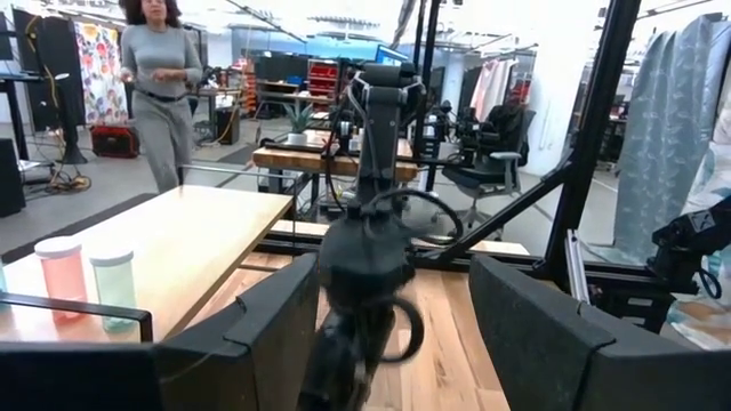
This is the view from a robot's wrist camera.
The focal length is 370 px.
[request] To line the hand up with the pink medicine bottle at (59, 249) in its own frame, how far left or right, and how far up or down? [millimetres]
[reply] Move the gripper 231 millimeters to the left and 62 millimeters down.
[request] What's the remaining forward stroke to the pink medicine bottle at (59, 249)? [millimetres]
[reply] Looks like 138 millimeters.
